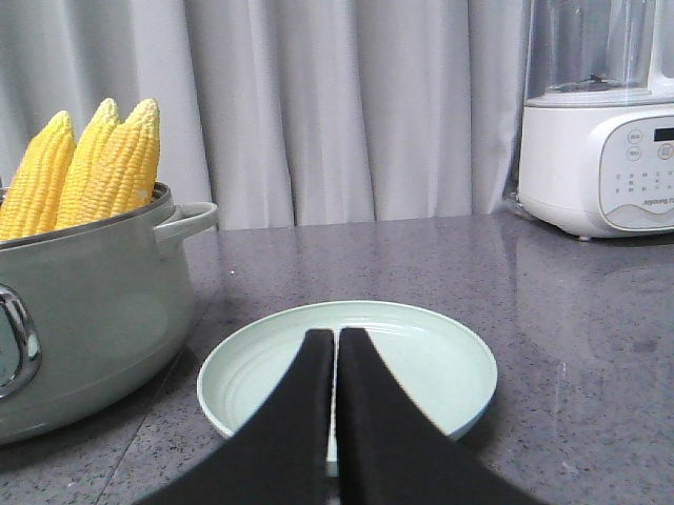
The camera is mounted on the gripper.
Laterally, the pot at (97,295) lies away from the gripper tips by 15 cm left.
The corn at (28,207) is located 40 cm from the end effector's fingertips.
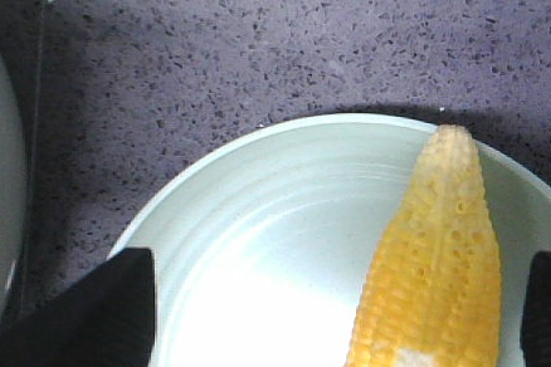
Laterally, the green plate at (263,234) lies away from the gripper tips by 3 cm left.
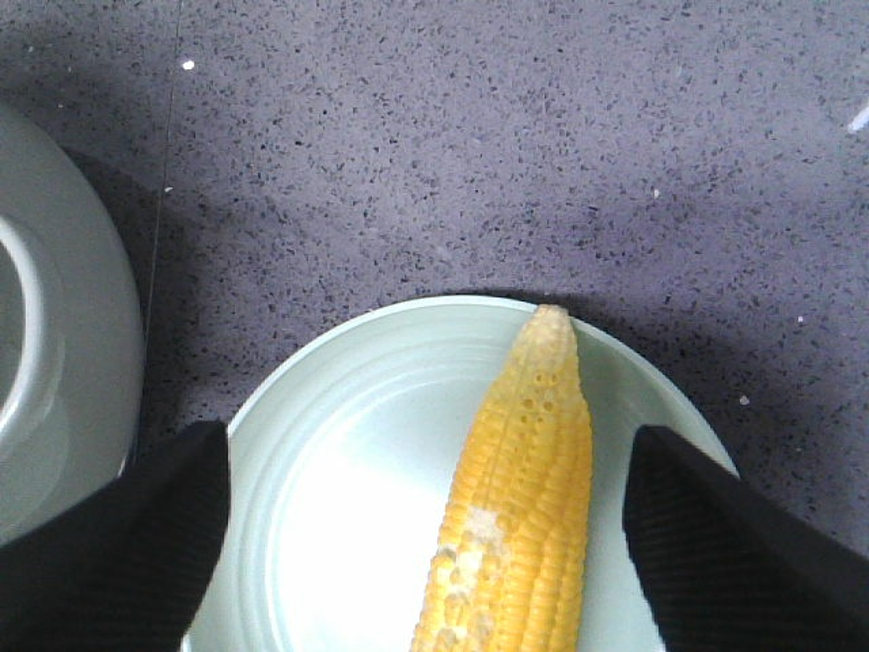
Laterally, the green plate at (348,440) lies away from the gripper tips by 3 cm left.
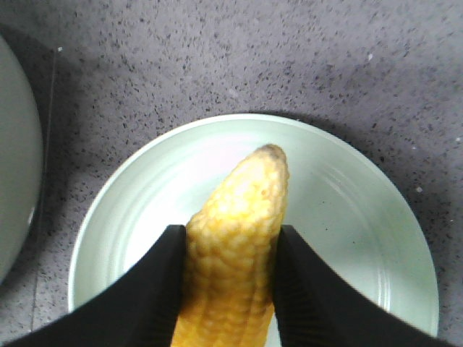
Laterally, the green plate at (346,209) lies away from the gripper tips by 6 cm right.
